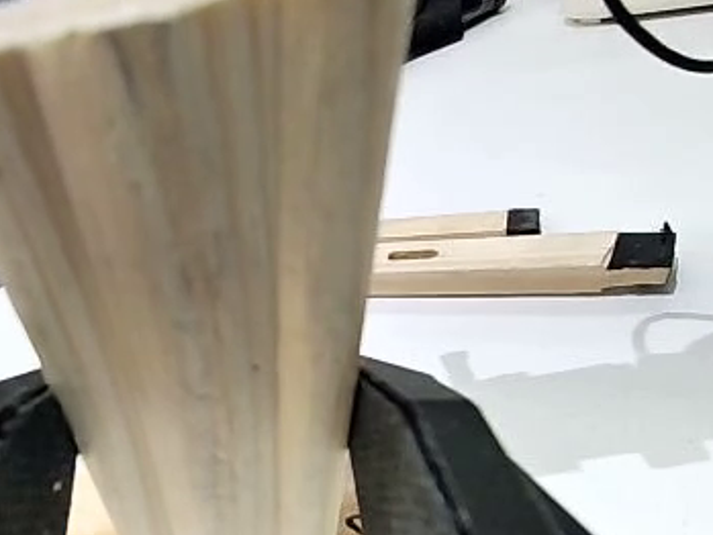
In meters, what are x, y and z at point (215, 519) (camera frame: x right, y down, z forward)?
(-0.023, 0.041, 0.095)

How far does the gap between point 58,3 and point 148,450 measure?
0.187 ft

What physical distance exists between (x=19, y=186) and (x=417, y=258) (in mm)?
334

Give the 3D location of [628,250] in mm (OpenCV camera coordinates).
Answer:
(135, -6, 348)

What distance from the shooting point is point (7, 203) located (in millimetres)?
63

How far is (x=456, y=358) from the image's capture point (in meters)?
0.32

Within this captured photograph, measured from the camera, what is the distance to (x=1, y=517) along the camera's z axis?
0.06m

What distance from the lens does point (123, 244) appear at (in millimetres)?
66

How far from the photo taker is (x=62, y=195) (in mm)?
63

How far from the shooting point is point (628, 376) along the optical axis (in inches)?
11.64

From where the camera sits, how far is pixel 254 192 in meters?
0.07

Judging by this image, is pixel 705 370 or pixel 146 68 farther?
pixel 705 370

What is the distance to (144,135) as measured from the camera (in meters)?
0.06

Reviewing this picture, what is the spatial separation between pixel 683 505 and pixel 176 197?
9.31 inches

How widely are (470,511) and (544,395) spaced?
9.71 inches

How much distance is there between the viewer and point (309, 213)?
7.0cm

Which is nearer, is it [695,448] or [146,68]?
[146,68]

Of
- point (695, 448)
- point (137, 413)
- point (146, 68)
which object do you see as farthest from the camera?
point (695, 448)

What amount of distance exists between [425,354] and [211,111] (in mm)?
280

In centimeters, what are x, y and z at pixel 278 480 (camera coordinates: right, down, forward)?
(-1.2, 3.3, 9.2)

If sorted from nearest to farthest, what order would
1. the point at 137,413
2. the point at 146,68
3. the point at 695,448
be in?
the point at 146,68, the point at 137,413, the point at 695,448

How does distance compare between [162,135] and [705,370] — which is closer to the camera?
[162,135]
